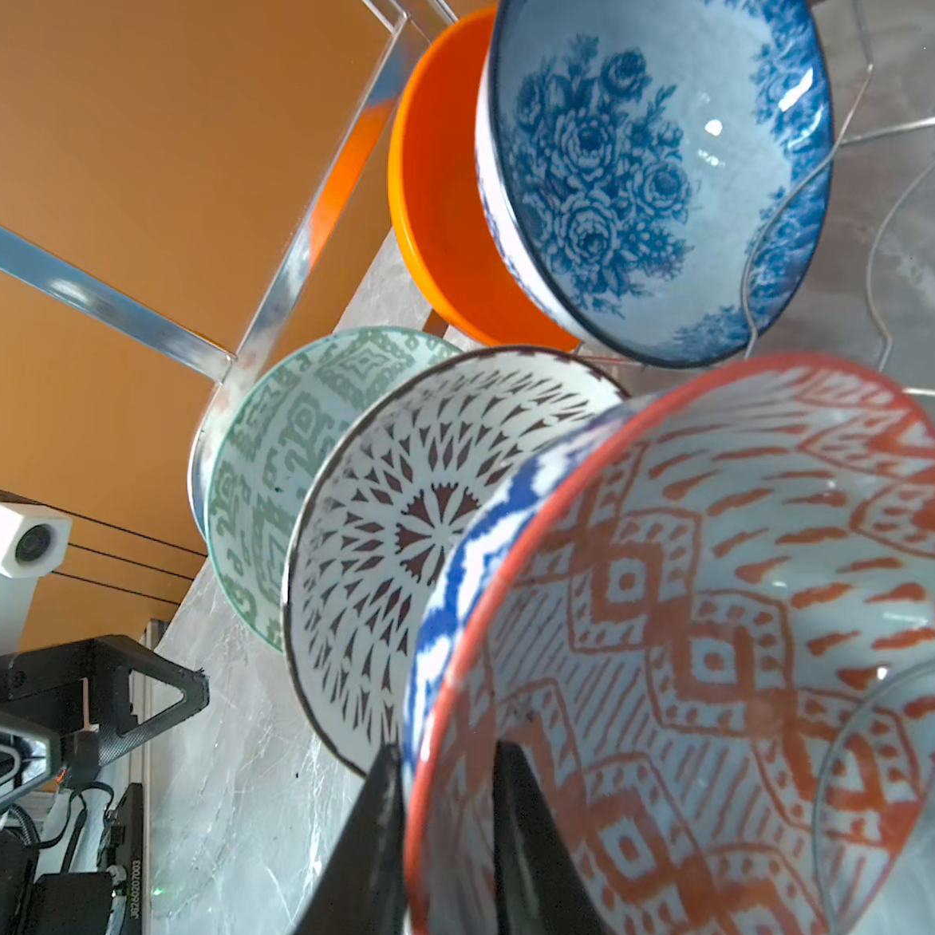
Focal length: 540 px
alignment offset from the gripper's centerline to the orange bowl near (454, 261) = right by 0.4 cm, up by 6.1 cm
forward reach from fingertips to the blue floral bowl near (656, 121) = 15.7 cm
range to the green-patterned bowl near (326, 384) = 20.6 cm
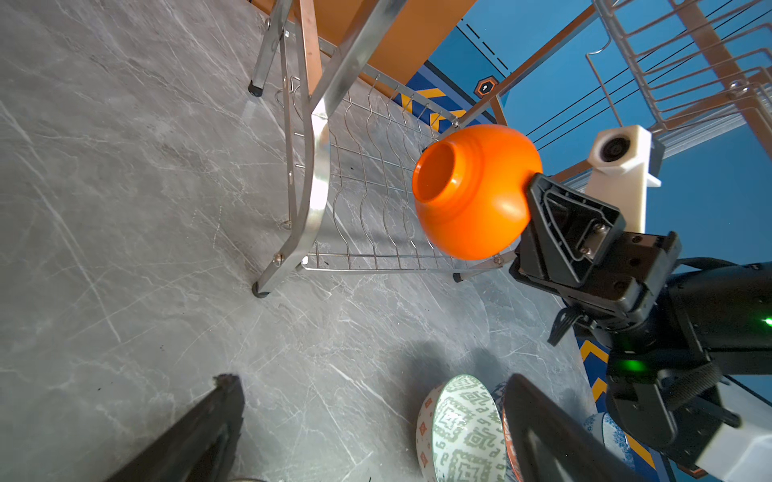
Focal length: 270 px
alignment offset from the gripper's centerline to the orange-patterned bowl near (475, 169) = right by 7.4 cm, up by 4.1 cm
forward reach from fingertips to the orange-patterned bowl near (475, 169) = 13.1 cm
range to the dish rack near (363, 136) = 42.5 cm
